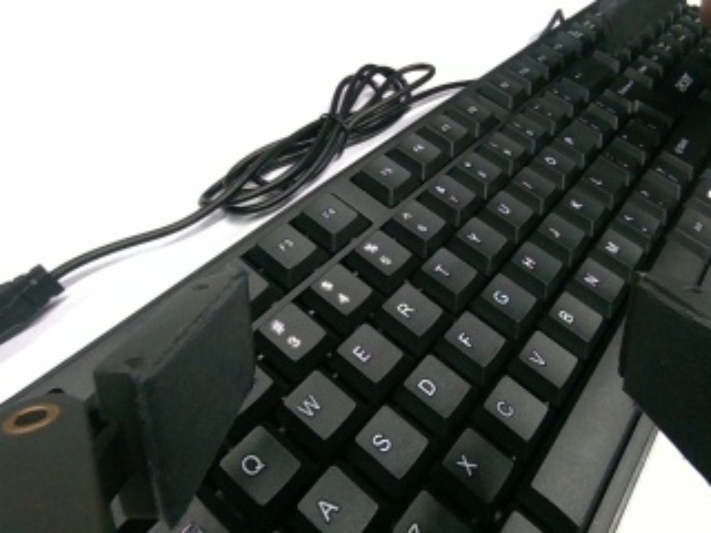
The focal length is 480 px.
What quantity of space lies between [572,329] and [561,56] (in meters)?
0.163

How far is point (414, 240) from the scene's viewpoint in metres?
0.156

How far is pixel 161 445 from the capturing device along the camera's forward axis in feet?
0.219

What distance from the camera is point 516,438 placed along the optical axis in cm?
11.9

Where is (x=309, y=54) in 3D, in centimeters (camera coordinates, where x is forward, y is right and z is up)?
(25.8, -2.4, 11.3)

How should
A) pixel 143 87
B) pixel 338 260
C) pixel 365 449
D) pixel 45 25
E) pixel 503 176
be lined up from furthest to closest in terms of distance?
pixel 45 25 > pixel 143 87 > pixel 503 176 > pixel 338 260 > pixel 365 449

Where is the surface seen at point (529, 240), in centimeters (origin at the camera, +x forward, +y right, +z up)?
(16.1, 6.0, 0.9)

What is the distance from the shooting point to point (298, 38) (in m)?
0.267

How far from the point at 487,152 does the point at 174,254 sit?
12.2 cm

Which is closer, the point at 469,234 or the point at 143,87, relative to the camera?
the point at 469,234

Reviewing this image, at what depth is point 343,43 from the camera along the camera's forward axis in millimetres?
267

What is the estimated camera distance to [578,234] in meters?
0.163

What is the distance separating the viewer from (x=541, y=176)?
0.179 meters

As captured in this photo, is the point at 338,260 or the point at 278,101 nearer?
the point at 338,260

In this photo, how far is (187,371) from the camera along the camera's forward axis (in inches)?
2.91

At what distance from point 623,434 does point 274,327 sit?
9.8 centimetres

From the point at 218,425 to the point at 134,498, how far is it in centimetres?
1.9

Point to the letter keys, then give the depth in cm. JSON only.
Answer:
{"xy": [525, 212], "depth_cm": 16.7}
